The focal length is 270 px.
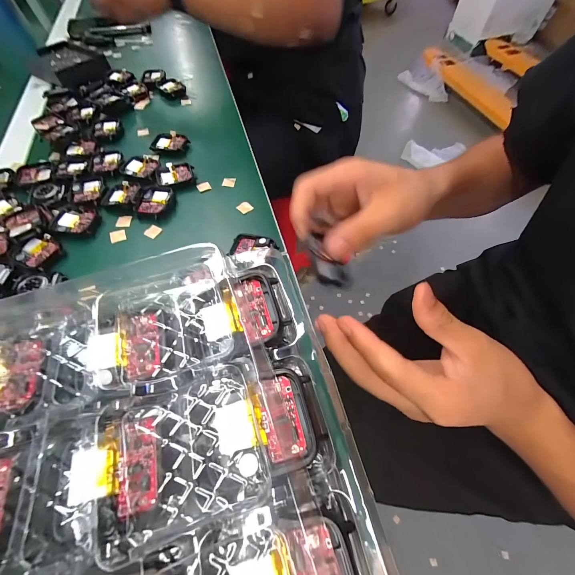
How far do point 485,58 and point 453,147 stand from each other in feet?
3.515

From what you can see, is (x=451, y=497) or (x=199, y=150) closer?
(x=451, y=497)

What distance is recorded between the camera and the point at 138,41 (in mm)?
541

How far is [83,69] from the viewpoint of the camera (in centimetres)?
44.5

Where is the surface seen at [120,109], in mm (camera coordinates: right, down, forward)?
(-251, -268, 399)

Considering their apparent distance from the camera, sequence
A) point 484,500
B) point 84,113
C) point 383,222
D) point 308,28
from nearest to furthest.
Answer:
point 383,222
point 484,500
point 84,113
point 308,28

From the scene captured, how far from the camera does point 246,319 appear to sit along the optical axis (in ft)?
0.417

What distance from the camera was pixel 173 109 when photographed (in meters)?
0.433

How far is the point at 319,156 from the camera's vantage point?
26.28 inches

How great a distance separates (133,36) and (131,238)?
55.7cm

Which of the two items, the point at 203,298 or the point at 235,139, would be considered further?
the point at 235,139

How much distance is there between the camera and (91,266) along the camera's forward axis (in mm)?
269

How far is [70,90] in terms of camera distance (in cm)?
42.2

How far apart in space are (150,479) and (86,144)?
43.1 cm

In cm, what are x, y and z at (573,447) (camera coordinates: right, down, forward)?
(20.2, 11.3, 18.8)

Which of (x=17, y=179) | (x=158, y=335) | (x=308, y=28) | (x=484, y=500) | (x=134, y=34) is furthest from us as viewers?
(x=134, y=34)

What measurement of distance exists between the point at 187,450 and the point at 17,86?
1949 mm

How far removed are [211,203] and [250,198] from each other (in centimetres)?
4.7

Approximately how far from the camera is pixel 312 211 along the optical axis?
0.208 m

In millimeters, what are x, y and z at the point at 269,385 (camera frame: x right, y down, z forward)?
(-8, 41, 113)

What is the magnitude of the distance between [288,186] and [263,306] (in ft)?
2.138

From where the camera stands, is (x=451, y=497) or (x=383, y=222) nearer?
(x=383, y=222)

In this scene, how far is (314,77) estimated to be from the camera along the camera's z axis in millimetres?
640
